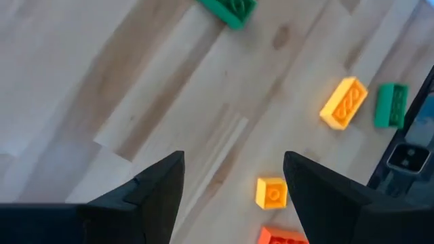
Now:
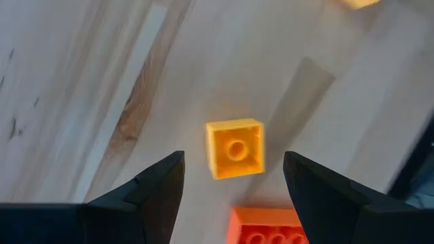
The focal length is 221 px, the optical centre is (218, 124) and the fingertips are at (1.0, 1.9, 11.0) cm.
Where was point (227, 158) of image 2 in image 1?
[269, 198]
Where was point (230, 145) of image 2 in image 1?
[272, 191]
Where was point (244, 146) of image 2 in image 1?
[278, 192]
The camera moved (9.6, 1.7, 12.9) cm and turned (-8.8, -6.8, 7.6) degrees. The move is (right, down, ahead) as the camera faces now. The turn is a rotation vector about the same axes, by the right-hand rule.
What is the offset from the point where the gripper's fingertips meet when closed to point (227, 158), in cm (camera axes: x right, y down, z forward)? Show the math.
Same point in image 1: (269, 198)
Lens distortion: small
Without the rotation = (269, 198) rotated by (8.8, 6.8, -7.6) degrees = (302, 155)
Shift in x = 302 - 227 = 75 px
Pixels from centre = 302 - 218 = 84 px
Depth = (focal length * move right - pixels from centre * move ahead) / shift = (221 * 9.6 - 84 * 12.9) / 75 = (2121.6 - 1083.6) / 75 = 1038 / 75 = 13.8 cm
Right of the camera = (x - centre x) * depth / focal length = (227 - 218) * 13.8 / 221 = 0.6 cm
Down from the camera = (y - centre y) * depth / focal length = (158 - 124) * 13.8 / 221 = 2.1 cm
From the fingertips = (right, down, depth) - fingertips = (0.6, 2.1, 13.8) - (1.0, 1.9, 11.0) = (-0.4, 0.2, 2.8) cm
Would the fingertips close on that exact spot? no
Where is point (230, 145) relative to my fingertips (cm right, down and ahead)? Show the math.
Same point in image 1: (272, 191)
Lens distortion: small
Without the rotation = (272, 191) rotated by (8.8, 6.8, -7.6) degrees = (305, 148)
Shift in x = 305 - 230 = 75 px
Pixels from centre = 305 - 218 = 87 px
Depth = (focal length * move right - pixels from centre * move ahead) / shift = (221 * 9.6 - 87 * 12.9) / 75 = (2121.6 - 1122.3) / 75 = 999.3 / 75 = 13.3 cm
Right of the camera = (x - centre x) * depth / focal length = (230 - 218) * 13.3 / 221 = 0.7 cm
Down from the camera = (y - centre y) * depth / focal length = (145 - 124) * 13.3 / 221 = 1.3 cm
From the fingertips = (right, down, depth) - fingertips = (0.7, 1.3, 13.3) - (1.0, 1.9, 11.0) = (-0.3, -0.6, 2.3) cm
Would the fingertips close on that exact spot? no
